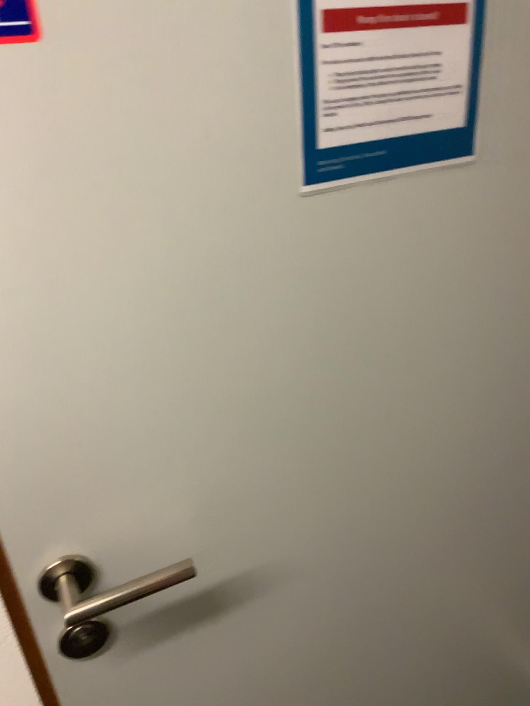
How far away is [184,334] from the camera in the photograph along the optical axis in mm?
542

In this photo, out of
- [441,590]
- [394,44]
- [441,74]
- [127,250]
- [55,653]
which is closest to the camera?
[127,250]

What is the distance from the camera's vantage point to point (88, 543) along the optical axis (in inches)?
22.8

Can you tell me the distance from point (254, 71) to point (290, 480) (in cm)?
42

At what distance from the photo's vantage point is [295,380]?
624mm

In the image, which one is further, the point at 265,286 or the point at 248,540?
the point at 248,540

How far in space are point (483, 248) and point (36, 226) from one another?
0.48 m

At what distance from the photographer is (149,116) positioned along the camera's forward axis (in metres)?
0.46

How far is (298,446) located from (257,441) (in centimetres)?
6

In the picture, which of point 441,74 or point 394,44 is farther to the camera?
point 441,74

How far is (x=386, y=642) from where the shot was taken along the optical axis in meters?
0.89

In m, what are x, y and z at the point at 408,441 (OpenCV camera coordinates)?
(0.18, 0.12, 0.74)

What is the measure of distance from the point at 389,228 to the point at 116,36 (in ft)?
1.03

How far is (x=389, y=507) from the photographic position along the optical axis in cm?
77

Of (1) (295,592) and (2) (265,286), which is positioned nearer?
(2) (265,286)

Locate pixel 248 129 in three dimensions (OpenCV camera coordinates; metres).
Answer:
(-0.01, -0.18, 0.50)

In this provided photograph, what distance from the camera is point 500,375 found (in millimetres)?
767

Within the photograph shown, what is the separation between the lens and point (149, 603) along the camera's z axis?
643 millimetres

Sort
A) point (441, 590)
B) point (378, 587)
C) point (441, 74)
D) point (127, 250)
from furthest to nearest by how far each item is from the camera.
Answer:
point (441, 590) > point (378, 587) > point (441, 74) > point (127, 250)

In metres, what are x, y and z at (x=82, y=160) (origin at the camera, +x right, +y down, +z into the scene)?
(-0.14, -0.14, 0.45)

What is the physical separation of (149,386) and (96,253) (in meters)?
0.13

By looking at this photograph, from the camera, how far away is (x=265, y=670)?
79 cm

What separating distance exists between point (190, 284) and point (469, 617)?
79 centimetres
